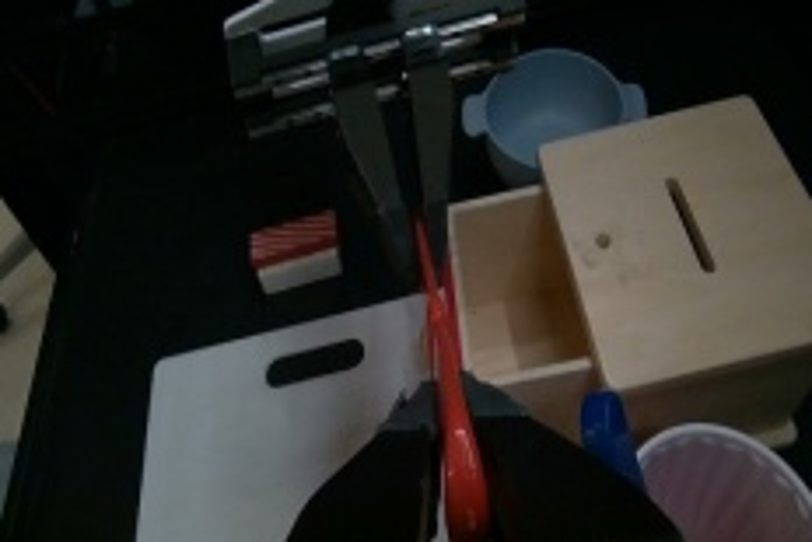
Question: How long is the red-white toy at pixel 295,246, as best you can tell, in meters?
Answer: about 0.075 m

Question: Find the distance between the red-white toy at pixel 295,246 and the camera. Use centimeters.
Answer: about 48.1 cm

